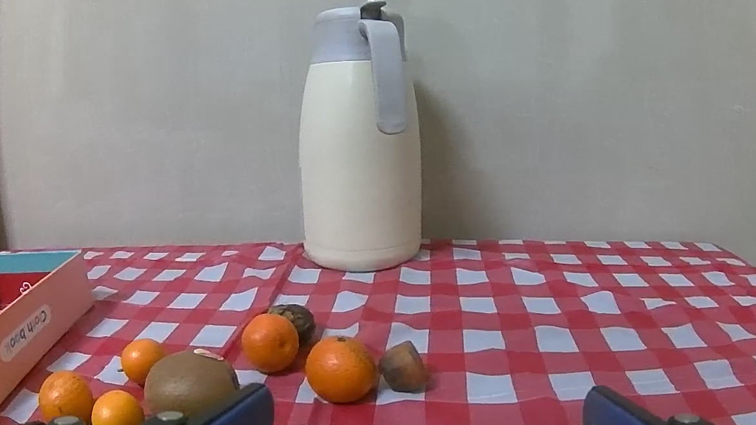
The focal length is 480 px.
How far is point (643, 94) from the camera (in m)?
0.545
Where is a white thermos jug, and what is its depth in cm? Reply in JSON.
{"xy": [359, 114], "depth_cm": 42.5}
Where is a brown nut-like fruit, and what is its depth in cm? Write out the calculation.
Position in the image: (402, 366)
Edges: (392, 348), (414, 391)
Apparent size = √((414 - 392)² + (391 - 348)²) = 48 px
Physical size ≈ 3.0 cm
Depth = focal length × physical size / apparent size = 480 × 3.0 / 48 = 30.0 cm
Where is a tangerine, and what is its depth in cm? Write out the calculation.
Position in the image: (341, 369)
Edges: (322, 338), (357, 400)
Apparent size = √((357 - 322)² + (400 - 338)²) = 71 px
Physical size ≈ 4.2 cm
Depth = focal length × physical size / apparent size = 480 × 4.2 / 71 = 28.4 cm
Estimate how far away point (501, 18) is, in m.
0.515
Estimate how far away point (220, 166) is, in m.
0.573
